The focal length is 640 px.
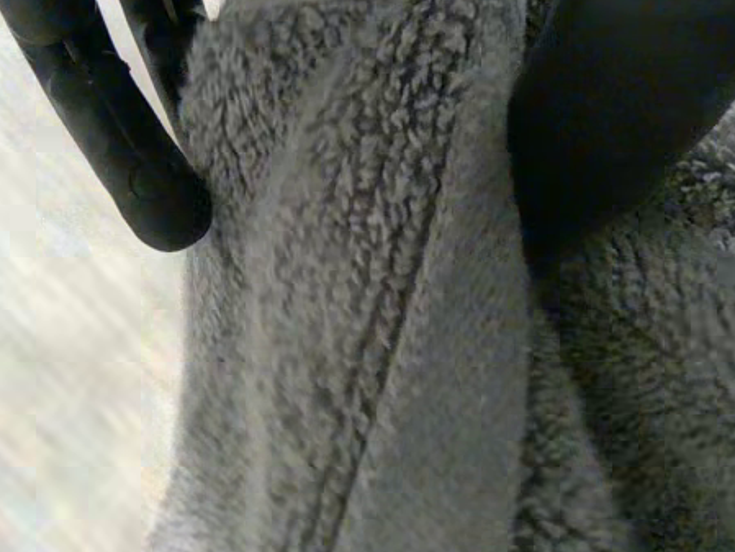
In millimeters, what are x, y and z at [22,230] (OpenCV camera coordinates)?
(-283, -38, 516)

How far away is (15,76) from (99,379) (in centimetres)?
26.2

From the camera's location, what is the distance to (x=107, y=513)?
0.546 m

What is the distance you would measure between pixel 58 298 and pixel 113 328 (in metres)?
0.051

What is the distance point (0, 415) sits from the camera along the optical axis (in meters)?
0.512

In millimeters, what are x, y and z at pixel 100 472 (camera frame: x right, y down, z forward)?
(-225, 165, 544)

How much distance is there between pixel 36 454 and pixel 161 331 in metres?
0.137

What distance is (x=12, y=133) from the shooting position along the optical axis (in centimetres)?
51.2

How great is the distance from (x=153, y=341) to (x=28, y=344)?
9.8 cm

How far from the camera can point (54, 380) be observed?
0.528 metres

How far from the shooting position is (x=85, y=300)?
1.762ft

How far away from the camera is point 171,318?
56.6 centimetres

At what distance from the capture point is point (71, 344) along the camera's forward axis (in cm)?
53.3

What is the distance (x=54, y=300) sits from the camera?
1.730ft

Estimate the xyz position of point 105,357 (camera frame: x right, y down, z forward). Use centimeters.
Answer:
(-22.3, 6.9, 54.4)

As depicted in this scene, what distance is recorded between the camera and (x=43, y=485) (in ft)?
1.724
